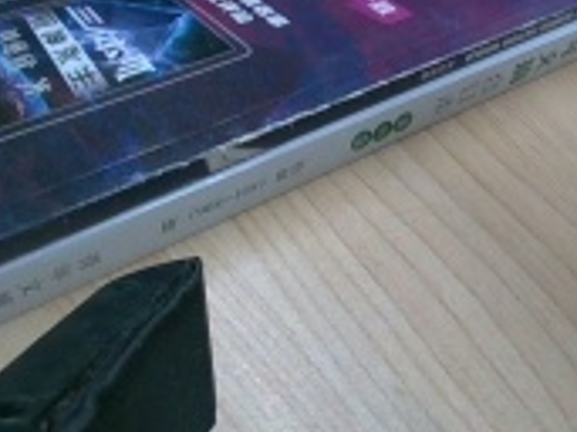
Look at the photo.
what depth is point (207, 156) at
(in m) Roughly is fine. 0.18
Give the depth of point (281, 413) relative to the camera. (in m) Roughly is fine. 0.16
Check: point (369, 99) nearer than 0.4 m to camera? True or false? True
